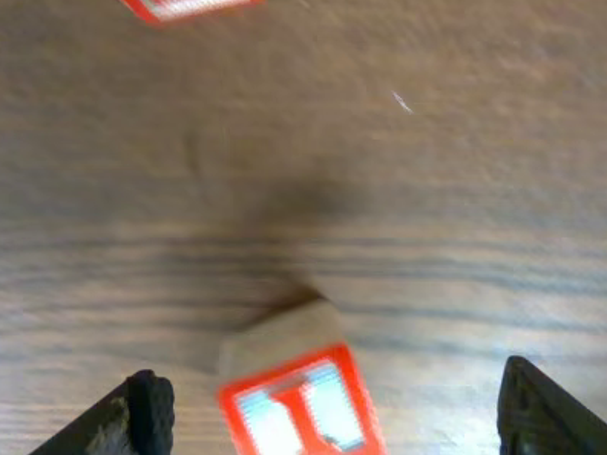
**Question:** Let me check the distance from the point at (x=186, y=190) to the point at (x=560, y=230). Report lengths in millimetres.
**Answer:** 105mm.

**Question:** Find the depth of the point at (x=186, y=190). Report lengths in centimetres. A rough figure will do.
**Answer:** 13cm.

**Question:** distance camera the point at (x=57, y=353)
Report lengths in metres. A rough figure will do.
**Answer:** 0.13m.

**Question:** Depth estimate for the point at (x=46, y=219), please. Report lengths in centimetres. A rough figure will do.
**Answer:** 13cm.

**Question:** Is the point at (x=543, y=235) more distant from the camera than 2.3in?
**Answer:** Yes.

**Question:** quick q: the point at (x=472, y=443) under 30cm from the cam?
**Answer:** Yes.

